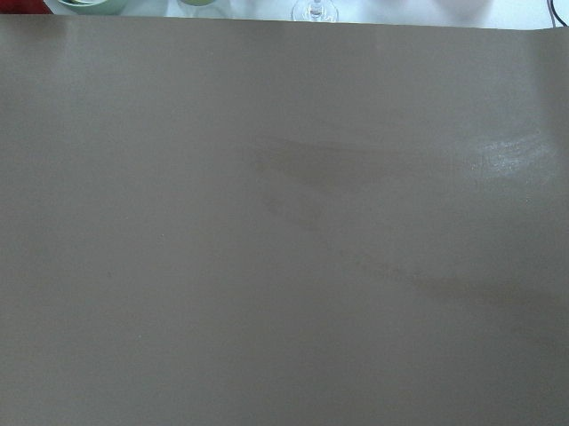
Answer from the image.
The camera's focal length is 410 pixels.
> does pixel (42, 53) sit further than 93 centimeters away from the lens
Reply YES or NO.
NO
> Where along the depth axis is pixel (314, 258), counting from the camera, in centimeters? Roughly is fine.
Roughly 46 centimeters
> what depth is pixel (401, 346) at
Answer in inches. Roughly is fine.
Roughly 17 inches
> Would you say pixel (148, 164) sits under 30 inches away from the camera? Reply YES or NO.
YES
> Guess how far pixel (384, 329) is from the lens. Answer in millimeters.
Roughly 440 millimeters
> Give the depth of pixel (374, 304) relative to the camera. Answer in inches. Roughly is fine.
Roughly 18 inches
